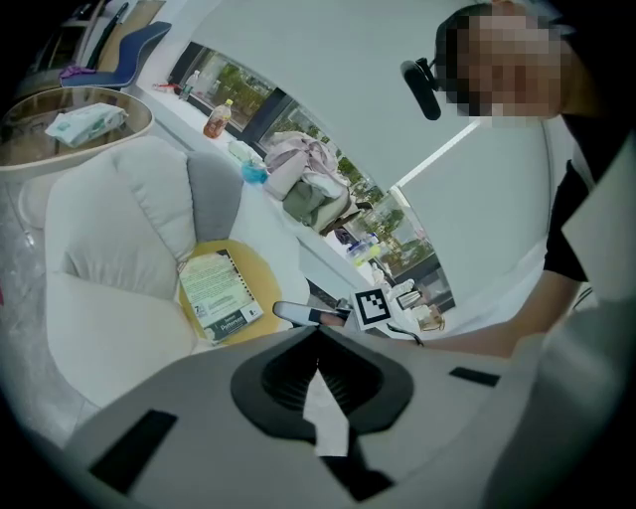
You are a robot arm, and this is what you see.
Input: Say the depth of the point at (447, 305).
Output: 1.59m
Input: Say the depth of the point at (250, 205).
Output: 0.61m
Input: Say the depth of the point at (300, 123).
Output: 0.82m
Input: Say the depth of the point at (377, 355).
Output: 0.07m
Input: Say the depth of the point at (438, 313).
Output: 1.46m
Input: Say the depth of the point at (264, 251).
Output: 0.63m
